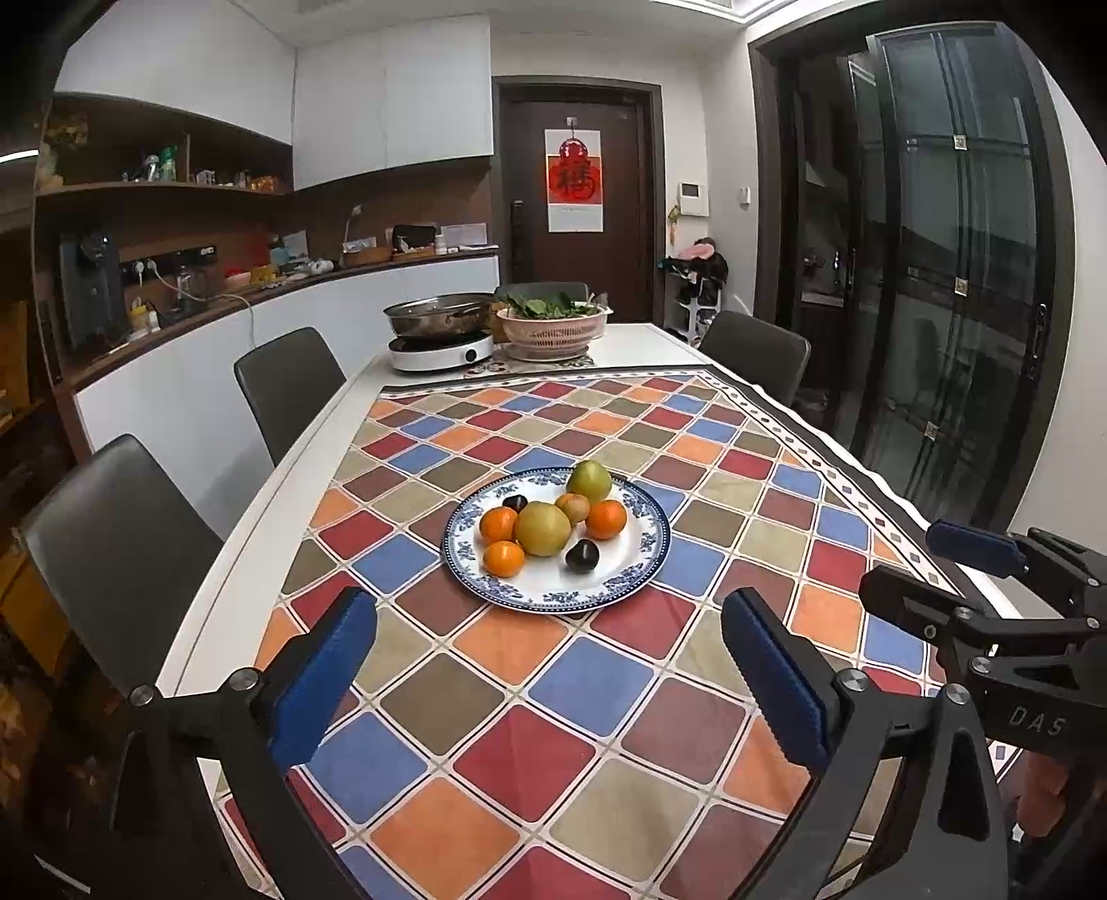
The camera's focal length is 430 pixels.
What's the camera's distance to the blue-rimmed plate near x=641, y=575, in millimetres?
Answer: About 352 millimetres.
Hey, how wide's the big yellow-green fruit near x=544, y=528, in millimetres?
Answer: About 50 millimetres.
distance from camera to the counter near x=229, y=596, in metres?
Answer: About 0.336 metres.
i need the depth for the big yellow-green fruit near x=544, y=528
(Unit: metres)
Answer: About 0.372 metres.
